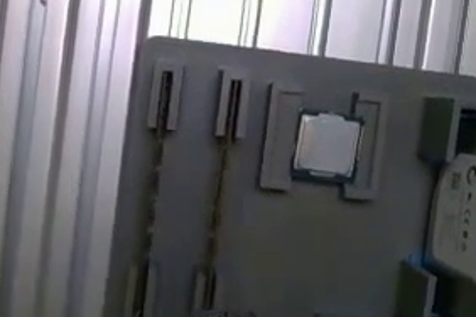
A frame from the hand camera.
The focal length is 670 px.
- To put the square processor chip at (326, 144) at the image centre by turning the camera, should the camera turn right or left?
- right
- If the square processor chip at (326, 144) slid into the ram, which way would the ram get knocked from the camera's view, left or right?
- left
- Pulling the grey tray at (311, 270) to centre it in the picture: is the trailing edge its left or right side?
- right
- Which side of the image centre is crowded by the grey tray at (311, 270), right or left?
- right
